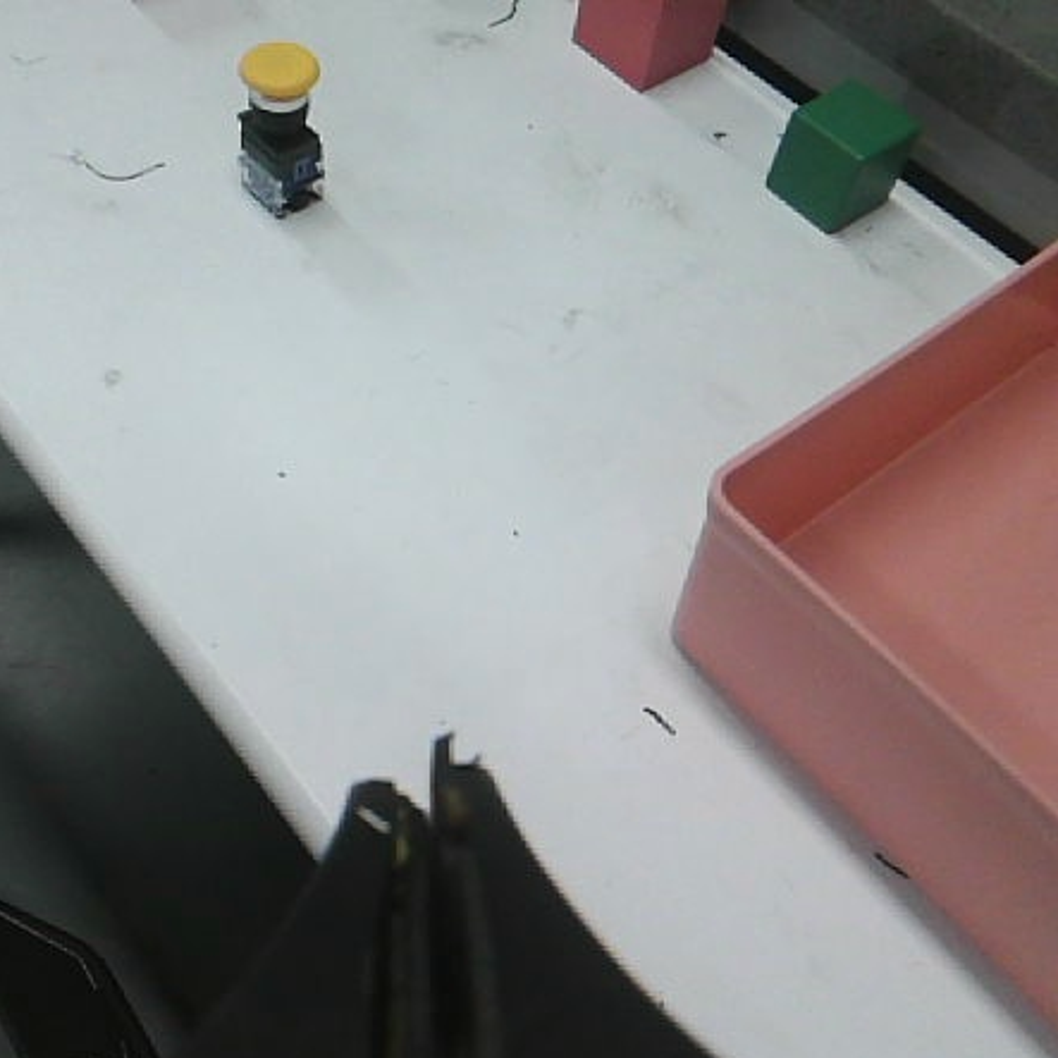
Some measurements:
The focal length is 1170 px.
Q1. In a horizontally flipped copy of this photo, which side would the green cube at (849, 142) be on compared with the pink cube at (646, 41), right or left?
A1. left

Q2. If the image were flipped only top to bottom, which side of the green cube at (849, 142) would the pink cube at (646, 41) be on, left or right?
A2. left

